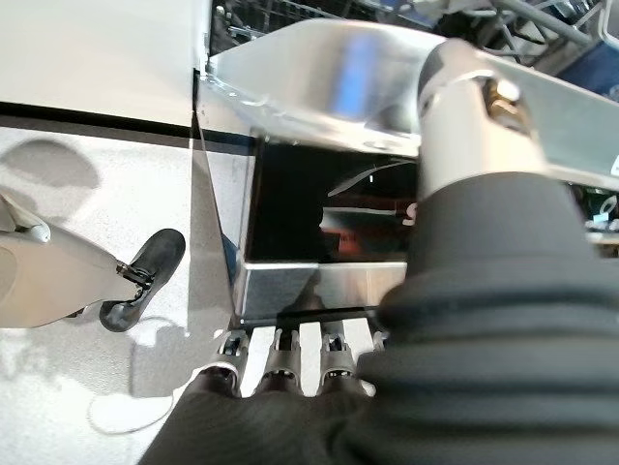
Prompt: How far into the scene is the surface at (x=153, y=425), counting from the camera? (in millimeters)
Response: roughly 477 millimetres

